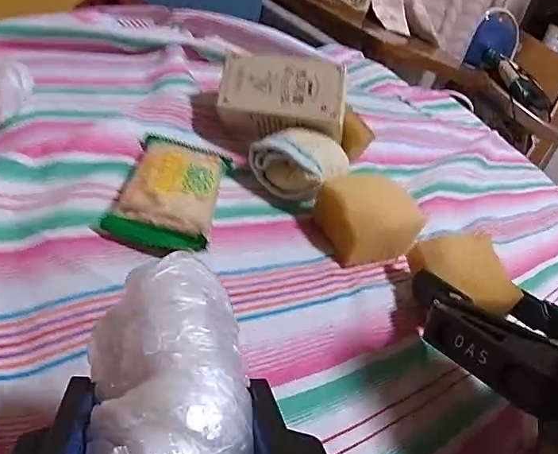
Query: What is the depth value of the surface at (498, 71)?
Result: Estimated at 178.6 cm.
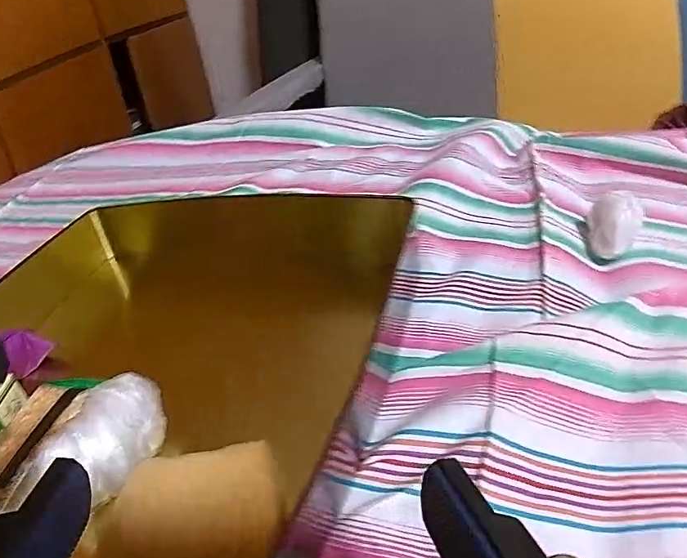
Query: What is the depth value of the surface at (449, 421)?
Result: Estimated at 21.3 cm.
